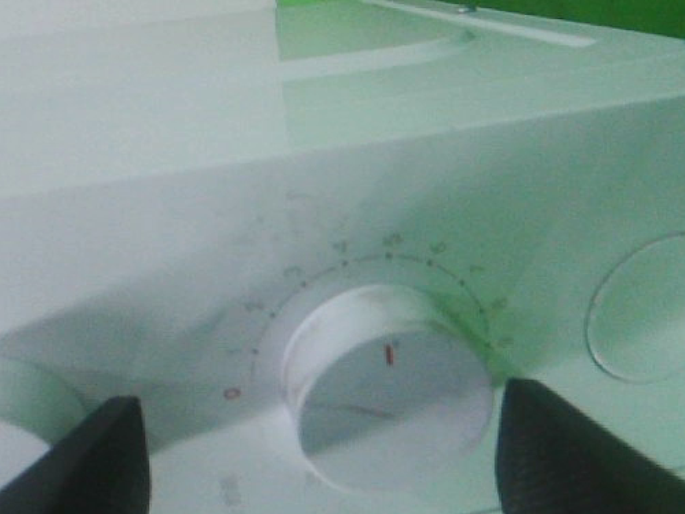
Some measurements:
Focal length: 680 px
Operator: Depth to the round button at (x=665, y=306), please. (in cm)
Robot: 14.3 cm
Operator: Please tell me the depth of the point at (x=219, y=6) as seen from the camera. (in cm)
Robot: 76.8 cm
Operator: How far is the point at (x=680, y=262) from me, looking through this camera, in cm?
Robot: 14.0 cm
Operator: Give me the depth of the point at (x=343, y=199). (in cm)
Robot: 12.1 cm
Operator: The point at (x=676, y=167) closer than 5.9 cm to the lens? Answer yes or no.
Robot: No
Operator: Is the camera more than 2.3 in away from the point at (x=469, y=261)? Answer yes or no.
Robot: Yes
